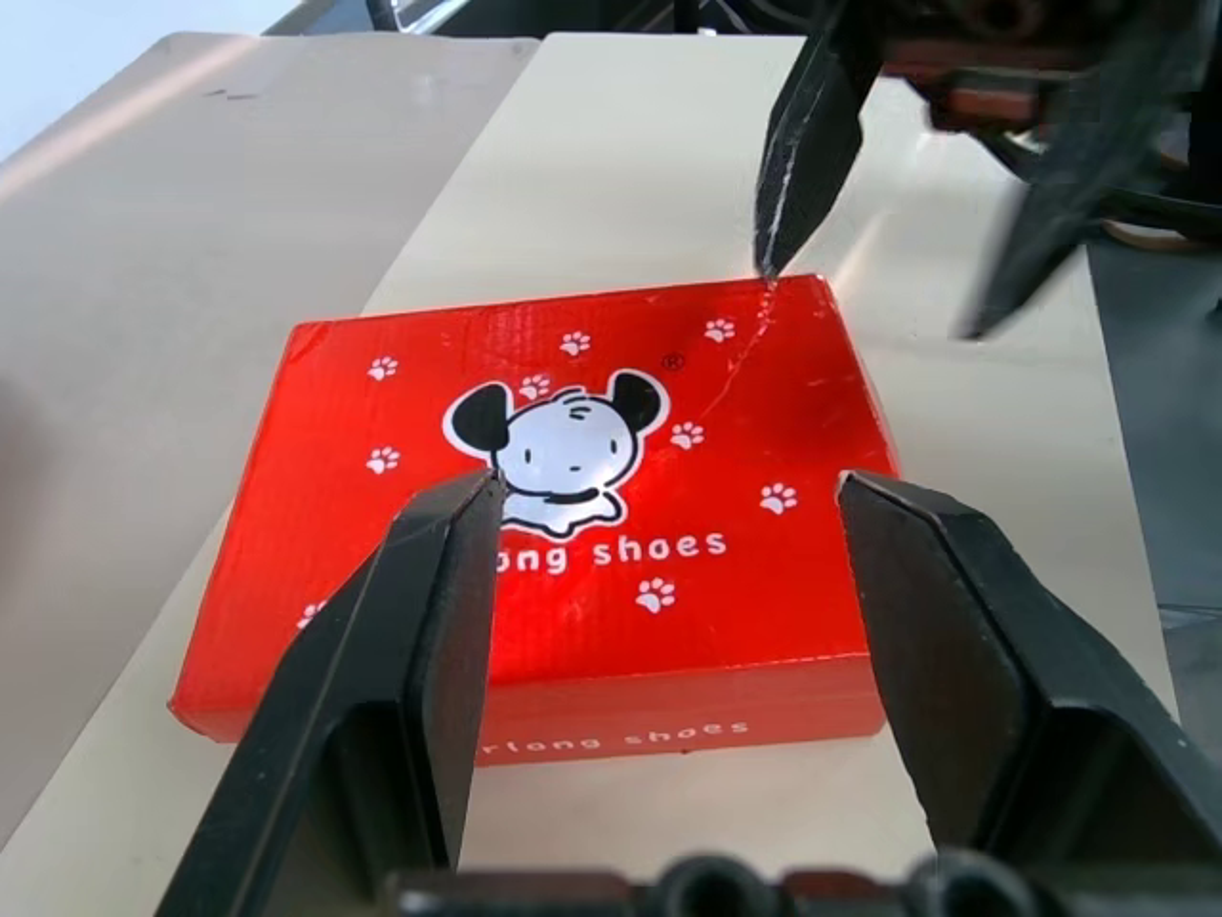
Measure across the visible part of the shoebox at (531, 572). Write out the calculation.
Real span ≈ 16.3 cm
Endpoints: (514, 305), (544, 759)
Apparent span = √((544 − 514)² + (759 − 305)²) = 455 px
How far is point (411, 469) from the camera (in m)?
0.24
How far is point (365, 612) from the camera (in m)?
0.07
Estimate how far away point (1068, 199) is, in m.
0.13
